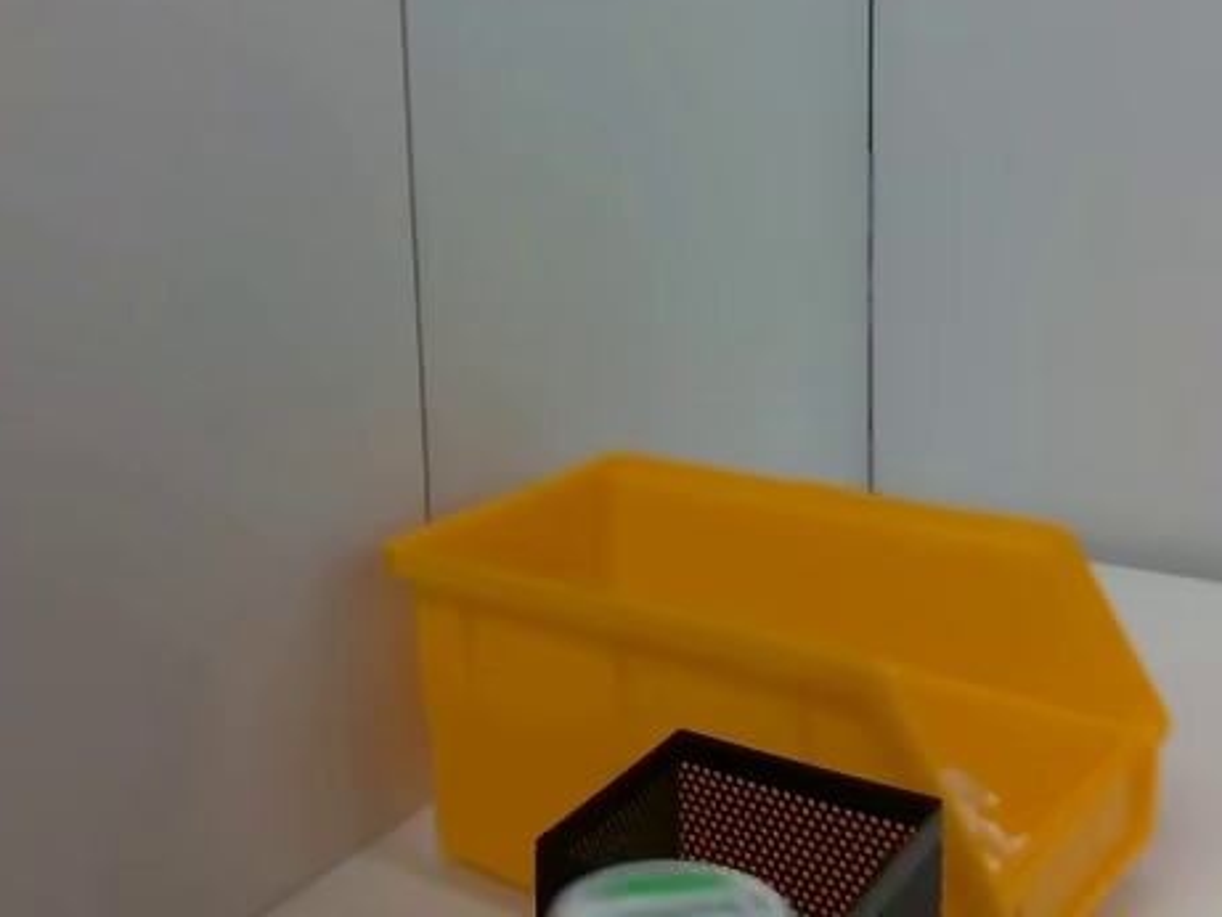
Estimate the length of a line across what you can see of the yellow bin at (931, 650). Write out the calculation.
Actual size ~ 24.2 cm
Edges: (422, 659), (1165, 713)
Size in the image = sqrt((1165 - 422)**2 + (713 - 659)**2) = 745 px
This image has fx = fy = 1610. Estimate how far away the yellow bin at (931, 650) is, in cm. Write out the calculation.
Distance = focal length * actual size / size in the image = 1610 * 24.2 / 745 = 52.3 cm
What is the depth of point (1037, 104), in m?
0.848
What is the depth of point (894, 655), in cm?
57.7
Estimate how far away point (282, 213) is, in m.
0.541
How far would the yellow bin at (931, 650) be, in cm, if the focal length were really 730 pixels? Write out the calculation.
Distance = focal length * actual size / size in the image = 730 * 24.2 / 745 = 23.7 cm
